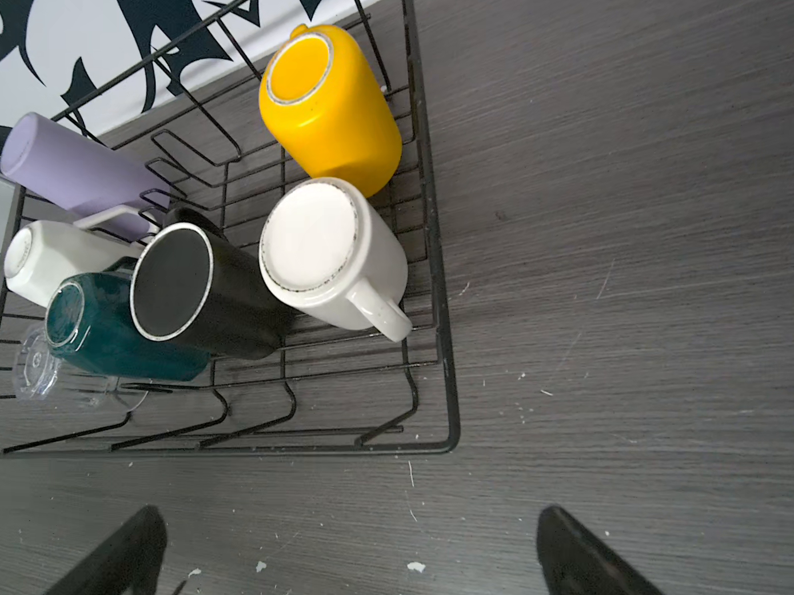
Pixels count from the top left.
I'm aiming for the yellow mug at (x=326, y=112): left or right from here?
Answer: Left, that's it.
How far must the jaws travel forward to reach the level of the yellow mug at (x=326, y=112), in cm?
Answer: Still 21.1 centimetres.
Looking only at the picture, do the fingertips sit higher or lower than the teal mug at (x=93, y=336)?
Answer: In the picture, the fingertips appear lower than the teal mug at (x=93, y=336).
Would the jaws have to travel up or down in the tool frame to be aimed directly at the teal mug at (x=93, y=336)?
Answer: To aim directly at the teal mug at (x=93, y=336), the end effector must shift, in its own frame, down.
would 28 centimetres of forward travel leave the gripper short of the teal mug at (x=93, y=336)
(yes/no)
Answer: no
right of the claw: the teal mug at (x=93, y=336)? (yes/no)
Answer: no
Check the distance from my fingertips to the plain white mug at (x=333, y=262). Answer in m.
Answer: Something like 0.153 metres.
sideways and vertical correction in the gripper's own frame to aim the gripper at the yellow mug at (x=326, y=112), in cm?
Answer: You'd move 2.2 centimetres to the left and 8.1 centimetres up.
